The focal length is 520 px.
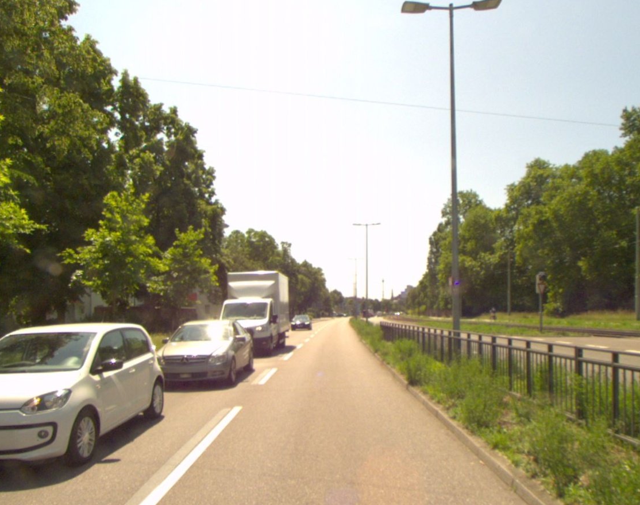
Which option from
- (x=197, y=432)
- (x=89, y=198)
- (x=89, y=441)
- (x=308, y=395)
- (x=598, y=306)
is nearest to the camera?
(x=89, y=441)

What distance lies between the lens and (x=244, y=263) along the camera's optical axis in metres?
60.5

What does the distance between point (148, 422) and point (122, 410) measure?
3.69 ft

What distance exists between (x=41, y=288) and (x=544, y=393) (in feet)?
76.5

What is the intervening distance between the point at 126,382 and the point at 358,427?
3209 millimetres

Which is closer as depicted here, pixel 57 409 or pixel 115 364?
pixel 57 409

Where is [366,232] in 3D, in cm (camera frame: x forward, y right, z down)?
(4346, 373, -146)

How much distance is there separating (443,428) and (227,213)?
1522 inches

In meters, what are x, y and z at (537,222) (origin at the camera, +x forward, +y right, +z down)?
(67.54, 27.29, -3.49)

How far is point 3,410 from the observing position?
16.0ft

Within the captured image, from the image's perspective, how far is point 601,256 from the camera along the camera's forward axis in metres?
60.4

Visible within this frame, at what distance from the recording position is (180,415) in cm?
847

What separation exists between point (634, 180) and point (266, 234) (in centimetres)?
4617

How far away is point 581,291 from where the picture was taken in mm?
63823

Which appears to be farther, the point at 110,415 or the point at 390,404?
the point at 390,404

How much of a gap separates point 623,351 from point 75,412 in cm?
1981

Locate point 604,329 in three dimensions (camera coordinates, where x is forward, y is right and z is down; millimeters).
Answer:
(36941, 19997, 5506)

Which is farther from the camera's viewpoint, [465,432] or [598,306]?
[598,306]

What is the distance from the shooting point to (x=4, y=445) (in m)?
4.59

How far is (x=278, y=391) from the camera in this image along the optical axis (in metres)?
10.8

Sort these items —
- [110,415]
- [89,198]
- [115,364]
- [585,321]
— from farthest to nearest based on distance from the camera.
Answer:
[585,321], [89,198], [115,364], [110,415]

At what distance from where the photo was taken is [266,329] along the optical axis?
18682mm

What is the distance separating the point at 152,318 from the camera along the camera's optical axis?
32183mm
